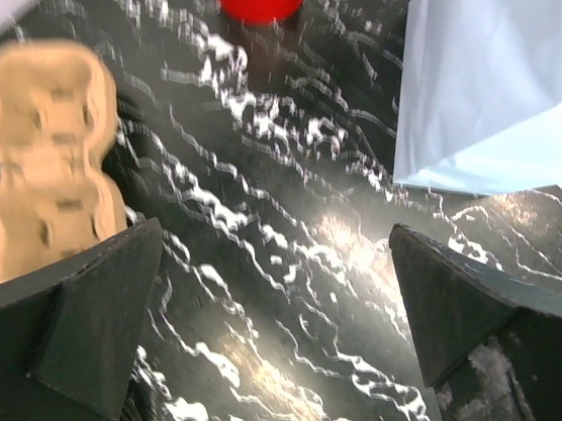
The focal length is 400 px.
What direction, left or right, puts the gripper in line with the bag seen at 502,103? I'd say right.
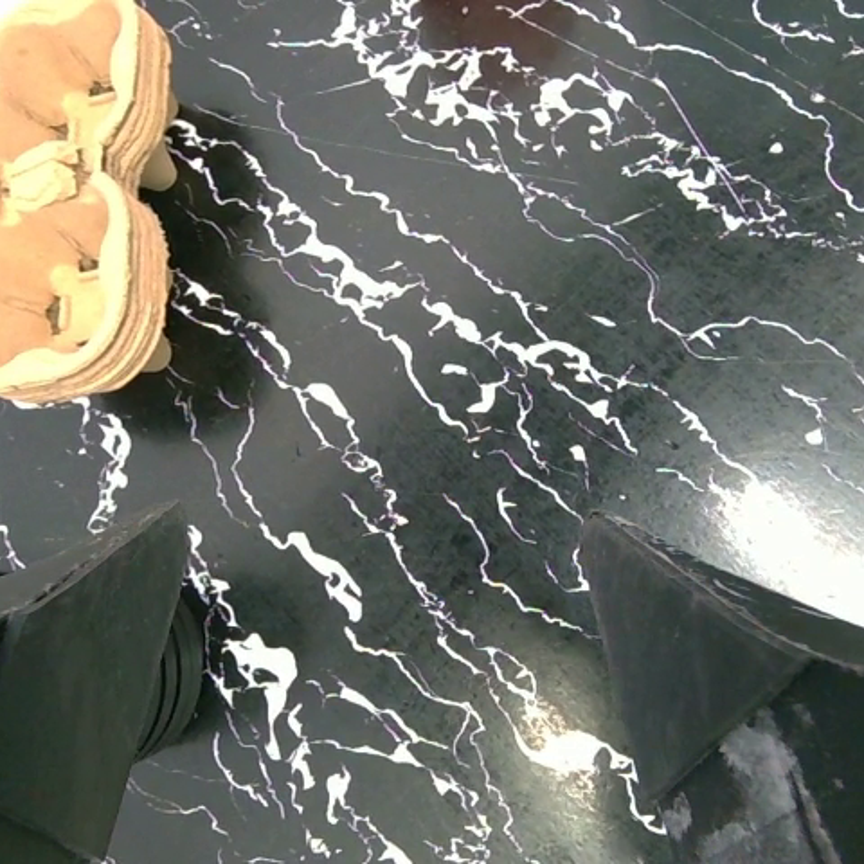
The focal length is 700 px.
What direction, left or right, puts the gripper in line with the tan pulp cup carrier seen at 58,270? I'd say left.
